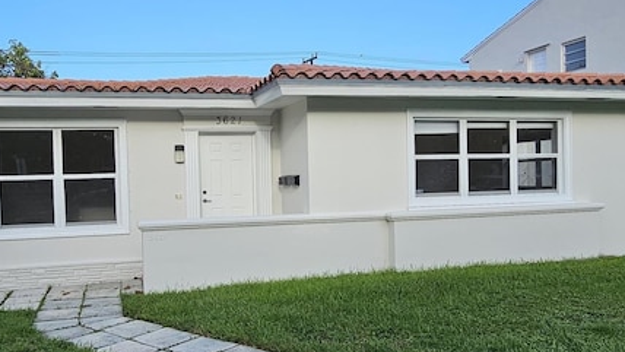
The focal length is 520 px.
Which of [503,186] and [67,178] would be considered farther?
[503,186]

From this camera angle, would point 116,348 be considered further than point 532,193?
No

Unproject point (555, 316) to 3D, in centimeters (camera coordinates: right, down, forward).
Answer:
(250, 146, 567)

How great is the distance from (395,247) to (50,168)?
19.2 ft

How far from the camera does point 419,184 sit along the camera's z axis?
30.7 ft

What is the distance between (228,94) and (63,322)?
181 inches

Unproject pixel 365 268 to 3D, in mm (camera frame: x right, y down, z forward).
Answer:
(830, 1463, 8392)

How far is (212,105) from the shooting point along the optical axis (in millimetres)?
8878

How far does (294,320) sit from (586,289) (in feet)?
12.9

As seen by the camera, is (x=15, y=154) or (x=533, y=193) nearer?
(x=15, y=154)

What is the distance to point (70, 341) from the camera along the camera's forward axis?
16.4 feet

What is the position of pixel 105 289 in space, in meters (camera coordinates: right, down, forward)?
(-3.13, 1.72, 7.59)

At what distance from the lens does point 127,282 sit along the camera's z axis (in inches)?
318

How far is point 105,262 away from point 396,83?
5581 mm

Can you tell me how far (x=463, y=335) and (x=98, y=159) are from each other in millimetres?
6564

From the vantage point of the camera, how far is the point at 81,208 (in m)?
8.62

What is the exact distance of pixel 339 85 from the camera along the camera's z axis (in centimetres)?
799

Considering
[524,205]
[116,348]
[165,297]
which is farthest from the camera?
[524,205]

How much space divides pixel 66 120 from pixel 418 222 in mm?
6032

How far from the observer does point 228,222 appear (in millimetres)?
7538

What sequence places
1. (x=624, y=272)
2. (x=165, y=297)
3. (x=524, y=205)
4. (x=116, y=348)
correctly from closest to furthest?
(x=116, y=348)
(x=165, y=297)
(x=624, y=272)
(x=524, y=205)

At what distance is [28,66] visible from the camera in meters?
28.6

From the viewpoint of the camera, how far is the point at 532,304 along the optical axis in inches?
243
